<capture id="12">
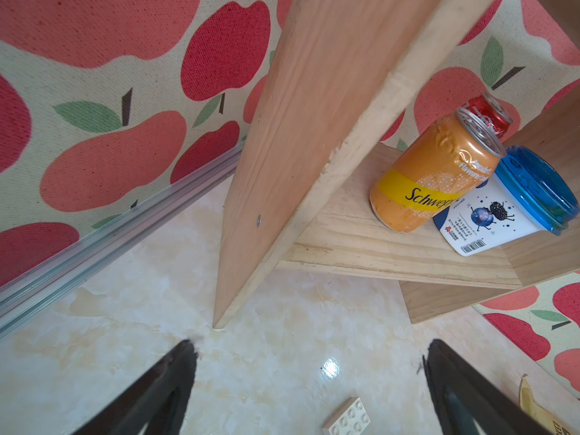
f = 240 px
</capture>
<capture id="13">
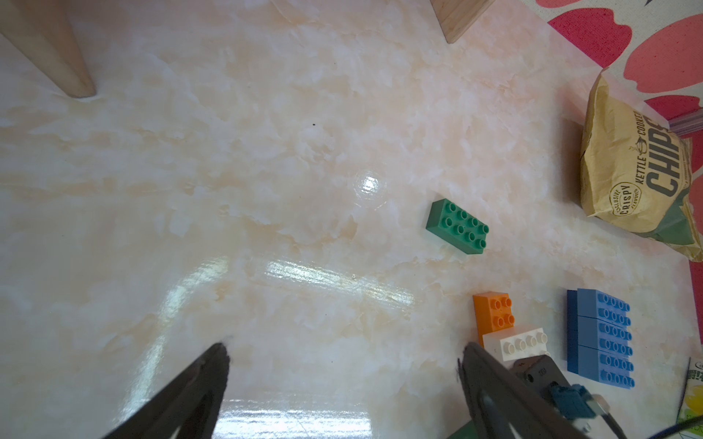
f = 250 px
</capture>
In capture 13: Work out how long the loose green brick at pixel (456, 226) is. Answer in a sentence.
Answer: My estimate is 6.8 centimetres.
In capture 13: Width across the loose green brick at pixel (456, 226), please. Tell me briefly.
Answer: Close to 3.6 centimetres.
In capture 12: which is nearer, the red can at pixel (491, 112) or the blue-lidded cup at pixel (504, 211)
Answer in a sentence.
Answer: The blue-lidded cup sits closer.
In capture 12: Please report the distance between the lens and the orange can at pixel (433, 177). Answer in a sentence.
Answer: The orange can at pixel (433, 177) sits about 21.2 centimetres away.
